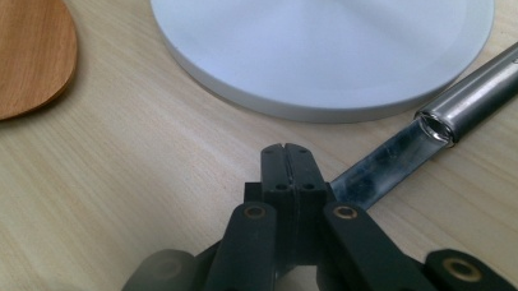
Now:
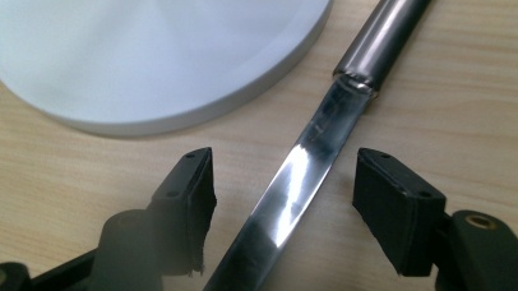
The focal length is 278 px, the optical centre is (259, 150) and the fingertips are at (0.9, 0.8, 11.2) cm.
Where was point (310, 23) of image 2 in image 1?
[436, 83]
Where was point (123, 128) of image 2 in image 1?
[232, 93]
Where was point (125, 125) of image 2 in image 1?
[236, 91]
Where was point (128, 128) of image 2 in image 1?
[236, 95]
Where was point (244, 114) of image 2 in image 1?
[341, 131]
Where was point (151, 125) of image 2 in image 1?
[257, 102]
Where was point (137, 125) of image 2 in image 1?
[246, 96]
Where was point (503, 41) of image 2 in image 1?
out of view
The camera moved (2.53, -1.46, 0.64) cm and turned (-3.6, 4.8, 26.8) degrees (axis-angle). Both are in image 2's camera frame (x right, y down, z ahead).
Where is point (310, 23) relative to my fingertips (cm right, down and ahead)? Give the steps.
Same point in image 1: (436, 83)
Lens distortion: small
Without the rotation = (436, 83) rotated by (3.6, -4.8, -26.8) degrees = (358, 1)
Disparity in x = 358 - 310 = 48 px
Pixels from centre = 358 - 259 = 99 px
Depth = (focal length * move right - pixels from centre * move ahead) / disparity = (278 * 2.53 - 99 * 0.64) / 48 = (703.34 - 63.36) / 48 = 639.98 / 48 = 13.3 cm
Right of the camera = (x - centre x) * depth / focal length = (310 - 259) * 13.3 / 278 = 2.4 cm
Down from the camera = (y - centre y) * depth / focal length = (23 - 150) * 13.3 / 278 = -6.1 cm
From the fingertips = (right, down, depth) - fingertips = (2.4, -6.1, 13.3) - (0.9, 0.8, 11.2) = (1.5, -6.9, 2.1) cm
Would closing now pinch that exact spot? no
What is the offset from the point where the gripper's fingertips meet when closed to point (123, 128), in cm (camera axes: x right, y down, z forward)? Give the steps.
Same point in image 1: (232, 93)
Lens distortion: small
Without the rotation = (232, 93) rotated by (3.6, -4.8, -26.8) degrees = (181, 99)
Disparity in x = 181 - 123 = 58 px
Pixels from centre = 181 - 259 = -78 px
Depth = (focal length * move right - pixels from centre * move ahead) / disparity = (278 * 2.53 - (-78) * 0.64) / 58 = (703.34 - (-49.92)) / 58 = 753.26 / 58 = 13.0 cm
Right of the camera = (x - centre x) * depth / focal length = (123 - 259) * 13.0 / 278 = -6.4 cm
Down from the camera = (y - centre y) * depth / focal length = (128 - 150) * 13.0 / 278 = -1.0 cm
From the fingertips = (right, down, depth) - fingertips = (-6.4, -1.0, 13.0) - (0.9, 0.8, 11.2) = (-7.3, -1.8, 1.8) cm
Would closing now pinch that exact spot? no
